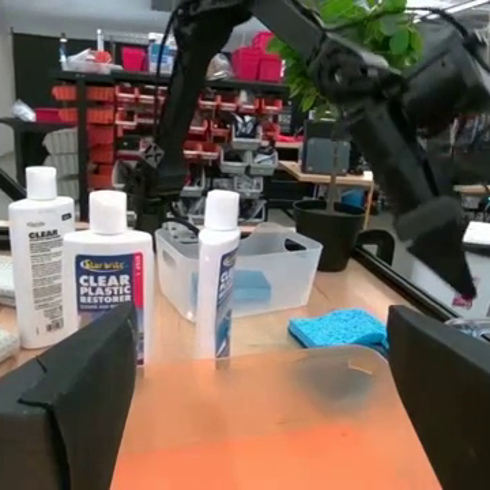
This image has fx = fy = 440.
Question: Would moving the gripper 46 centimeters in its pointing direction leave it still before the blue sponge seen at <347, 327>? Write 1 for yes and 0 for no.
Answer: 0

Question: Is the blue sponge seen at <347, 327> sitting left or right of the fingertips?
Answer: right

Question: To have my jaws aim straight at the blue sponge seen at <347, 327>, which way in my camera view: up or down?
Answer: down

